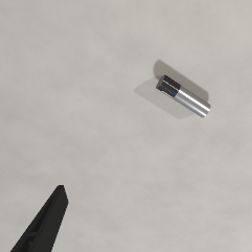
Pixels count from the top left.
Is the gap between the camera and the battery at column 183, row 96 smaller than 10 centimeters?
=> no
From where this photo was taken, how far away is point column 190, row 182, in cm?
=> 41.7
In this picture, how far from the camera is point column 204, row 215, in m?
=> 0.458
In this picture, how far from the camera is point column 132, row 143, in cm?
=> 39.1
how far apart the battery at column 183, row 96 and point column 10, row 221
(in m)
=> 0.379
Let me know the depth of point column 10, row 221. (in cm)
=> 54.1
